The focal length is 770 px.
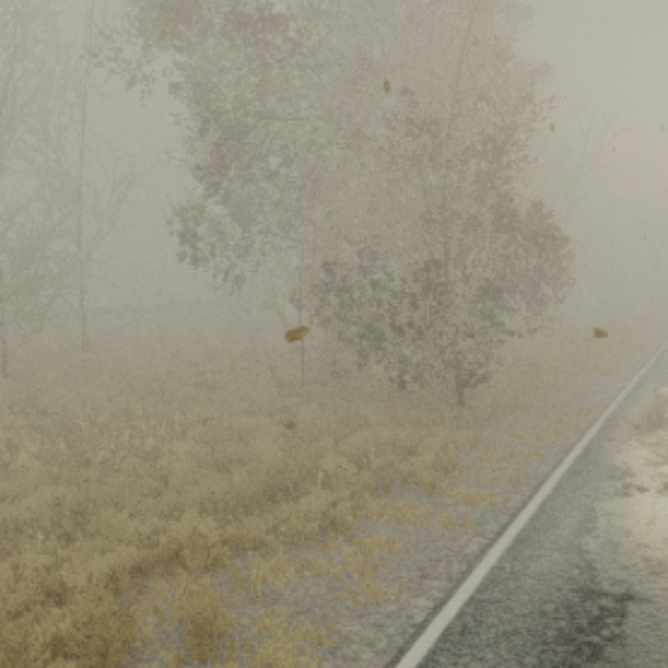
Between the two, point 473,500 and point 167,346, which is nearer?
point 473,500

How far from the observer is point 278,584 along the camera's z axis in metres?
8.53

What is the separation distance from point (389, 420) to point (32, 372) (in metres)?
12.1

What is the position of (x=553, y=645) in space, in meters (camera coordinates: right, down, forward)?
(1.97, 2.79, 6.59)

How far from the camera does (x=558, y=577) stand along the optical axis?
26.4 ft

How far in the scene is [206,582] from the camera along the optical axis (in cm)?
874

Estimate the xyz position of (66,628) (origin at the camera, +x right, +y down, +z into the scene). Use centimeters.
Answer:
(-236, 266, 707)

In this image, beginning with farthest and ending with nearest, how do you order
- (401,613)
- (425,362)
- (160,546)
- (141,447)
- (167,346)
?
(167,346)
(425,362)
(141,447)
(160,546)
(401,613)

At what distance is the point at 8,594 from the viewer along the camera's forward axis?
27.0ft

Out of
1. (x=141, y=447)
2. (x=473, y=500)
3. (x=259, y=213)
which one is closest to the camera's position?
(x=473, y=500)

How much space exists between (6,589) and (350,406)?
10.9 m

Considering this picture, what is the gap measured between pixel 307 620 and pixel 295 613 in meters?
0.46

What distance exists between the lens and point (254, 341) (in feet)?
104

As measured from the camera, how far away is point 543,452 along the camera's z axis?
14329 millimetres

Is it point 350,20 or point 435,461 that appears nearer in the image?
point 435,461

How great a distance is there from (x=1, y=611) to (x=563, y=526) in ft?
21.3

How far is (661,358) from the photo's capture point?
27.1 meters

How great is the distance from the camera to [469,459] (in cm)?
1392

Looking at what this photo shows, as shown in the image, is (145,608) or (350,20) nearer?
(145,608)

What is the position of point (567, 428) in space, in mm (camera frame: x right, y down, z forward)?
(4954, 2007, 15713)
